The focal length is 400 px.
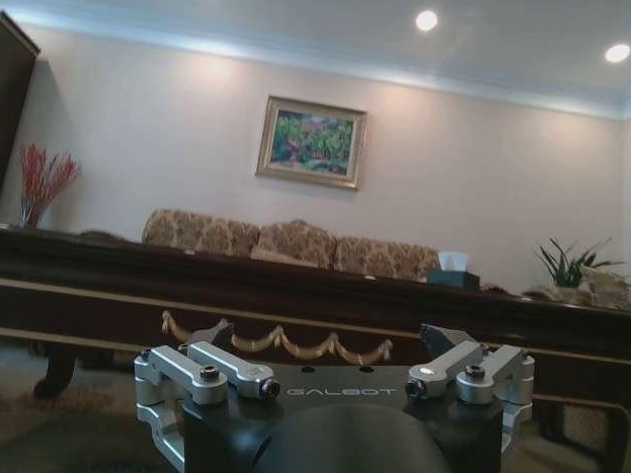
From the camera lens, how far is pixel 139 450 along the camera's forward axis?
1045 mm

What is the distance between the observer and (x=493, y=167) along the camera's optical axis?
3262 millimetres

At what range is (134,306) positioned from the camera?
2.488 feet

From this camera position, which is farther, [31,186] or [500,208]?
[500,208]

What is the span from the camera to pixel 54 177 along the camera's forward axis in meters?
2.81

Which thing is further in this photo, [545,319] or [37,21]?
[37,21]

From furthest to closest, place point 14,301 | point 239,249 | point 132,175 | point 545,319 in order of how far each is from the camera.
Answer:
point 132,175, point 239,249, point 545,319, point 14,301

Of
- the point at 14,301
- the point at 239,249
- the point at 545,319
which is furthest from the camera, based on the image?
the point at 239,249

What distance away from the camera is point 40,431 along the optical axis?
1.07 meters

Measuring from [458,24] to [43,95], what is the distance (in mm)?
3170

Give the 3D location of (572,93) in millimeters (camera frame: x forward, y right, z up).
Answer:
(3423, 2204, 1225)

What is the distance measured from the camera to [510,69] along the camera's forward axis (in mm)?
3293

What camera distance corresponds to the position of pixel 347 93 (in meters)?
3.25

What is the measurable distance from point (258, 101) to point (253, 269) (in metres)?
2.69

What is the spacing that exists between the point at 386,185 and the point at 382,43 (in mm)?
1143

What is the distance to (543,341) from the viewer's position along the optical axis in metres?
0.83

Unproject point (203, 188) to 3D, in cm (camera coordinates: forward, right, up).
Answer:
(300.4, -85.5, 36.1)

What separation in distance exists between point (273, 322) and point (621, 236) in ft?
11.79

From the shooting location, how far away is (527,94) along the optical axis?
11.183ft

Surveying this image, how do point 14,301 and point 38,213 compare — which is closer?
point 14,301

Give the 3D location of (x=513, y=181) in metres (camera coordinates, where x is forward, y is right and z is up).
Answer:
(3.255, 1.610, 0.446)

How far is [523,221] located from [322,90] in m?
1.93

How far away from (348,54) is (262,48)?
27.93 inches
